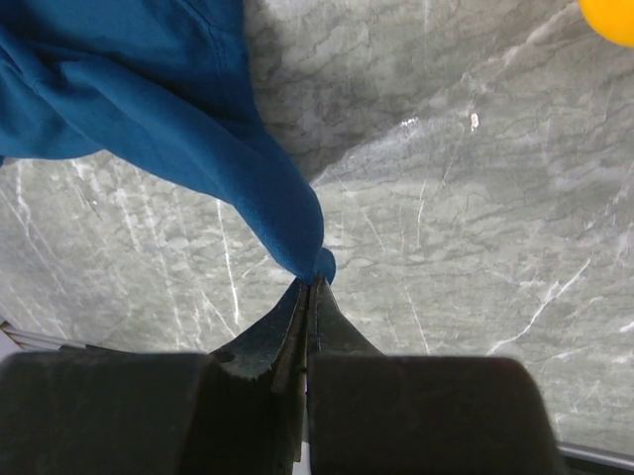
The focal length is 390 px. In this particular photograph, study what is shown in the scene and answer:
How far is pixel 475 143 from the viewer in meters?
0.191

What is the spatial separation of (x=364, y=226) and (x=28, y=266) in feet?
1.627

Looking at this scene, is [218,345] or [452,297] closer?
[452,297]

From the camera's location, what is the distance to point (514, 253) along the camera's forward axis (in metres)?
0.221

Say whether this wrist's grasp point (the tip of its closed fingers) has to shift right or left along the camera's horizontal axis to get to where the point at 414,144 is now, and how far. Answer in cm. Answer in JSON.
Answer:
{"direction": "right", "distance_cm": 5.2}

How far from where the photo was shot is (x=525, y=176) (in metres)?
0.192

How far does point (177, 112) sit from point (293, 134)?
0.065 m

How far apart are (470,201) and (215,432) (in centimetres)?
19.9

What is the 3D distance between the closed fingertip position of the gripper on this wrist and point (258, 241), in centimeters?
15.8

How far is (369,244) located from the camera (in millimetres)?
259

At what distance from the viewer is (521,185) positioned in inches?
7.70

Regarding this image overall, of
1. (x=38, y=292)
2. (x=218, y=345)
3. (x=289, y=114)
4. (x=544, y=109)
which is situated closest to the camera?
(x=544, y=109)

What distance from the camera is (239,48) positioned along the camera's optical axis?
0.203 meters

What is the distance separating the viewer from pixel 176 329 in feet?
1.491

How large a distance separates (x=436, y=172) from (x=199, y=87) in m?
0.138

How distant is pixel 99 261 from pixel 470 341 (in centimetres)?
38.2

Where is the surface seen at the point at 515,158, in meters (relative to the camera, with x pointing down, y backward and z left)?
(-0.037, -0.188, -0.093)

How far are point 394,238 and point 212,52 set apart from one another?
0.491 feet

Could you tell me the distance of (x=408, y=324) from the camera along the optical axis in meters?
0.293

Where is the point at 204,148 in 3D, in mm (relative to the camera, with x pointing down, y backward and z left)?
(-41, -185, 57)

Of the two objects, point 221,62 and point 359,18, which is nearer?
point 359,18

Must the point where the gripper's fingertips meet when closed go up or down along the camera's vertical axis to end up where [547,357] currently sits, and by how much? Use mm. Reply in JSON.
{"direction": "down", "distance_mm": 64}

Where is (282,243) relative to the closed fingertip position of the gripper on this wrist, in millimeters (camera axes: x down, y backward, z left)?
(-15, -8, 12)

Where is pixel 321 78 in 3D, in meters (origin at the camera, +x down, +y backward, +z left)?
(-0.081, -0.201, 0.002)

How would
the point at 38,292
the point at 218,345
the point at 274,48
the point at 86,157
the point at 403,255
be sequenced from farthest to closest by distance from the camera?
the point at 38,292 → the point at 218,345 → the point at 86,157 → the point at 403,255 → the point at 274,48

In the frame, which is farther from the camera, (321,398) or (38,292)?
(38,292)

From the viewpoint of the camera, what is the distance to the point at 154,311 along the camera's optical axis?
0.447 m
